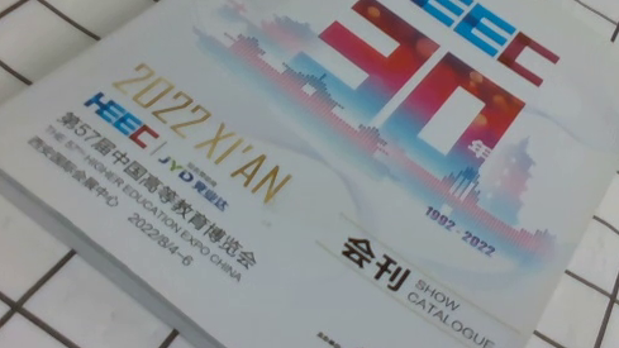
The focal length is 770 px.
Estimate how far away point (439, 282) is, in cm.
30.3
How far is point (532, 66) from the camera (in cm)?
39.8
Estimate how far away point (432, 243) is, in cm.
31.4
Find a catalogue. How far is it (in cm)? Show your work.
Position in the image: (313, 175)
Edge pixels: (124, 28), (550, 298)
Size in pixels = √((550 − 124)² + (298 − 28)²) = 504 px
Real size ≈ 21.0 cm
Distance from the camera = focal length × real size ÷ size in pixels = 770 × 21.0 ÷ 504 = 32.1 cm
